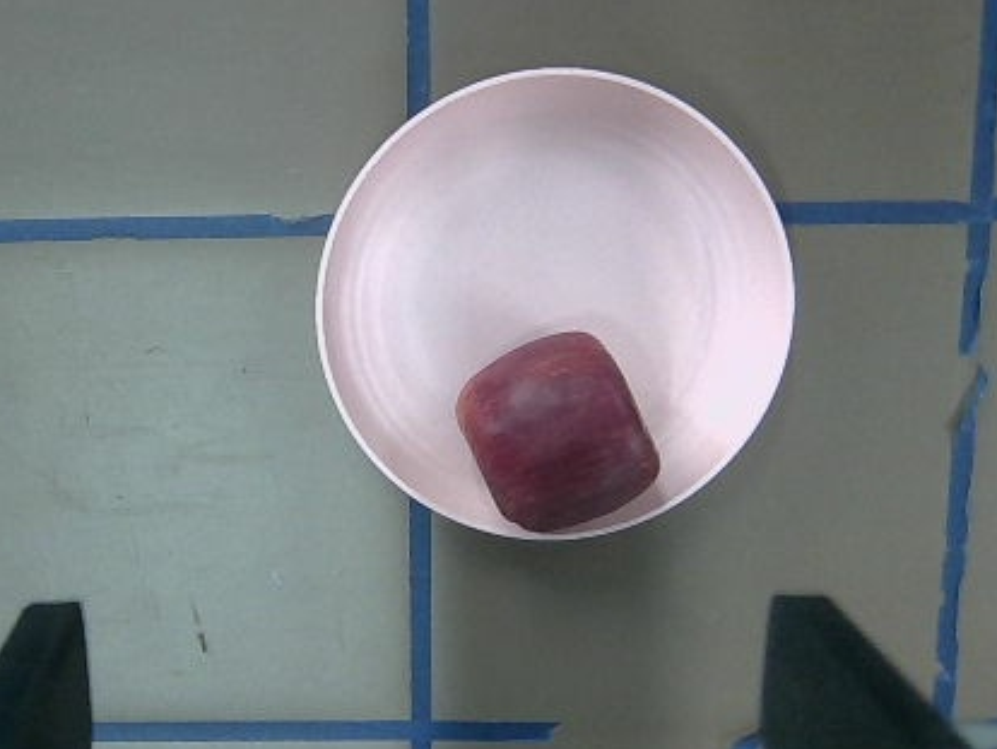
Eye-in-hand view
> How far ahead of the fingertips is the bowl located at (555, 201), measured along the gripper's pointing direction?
34.1 cm
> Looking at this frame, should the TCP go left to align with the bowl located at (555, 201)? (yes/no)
no
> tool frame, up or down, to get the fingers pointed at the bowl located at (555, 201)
up
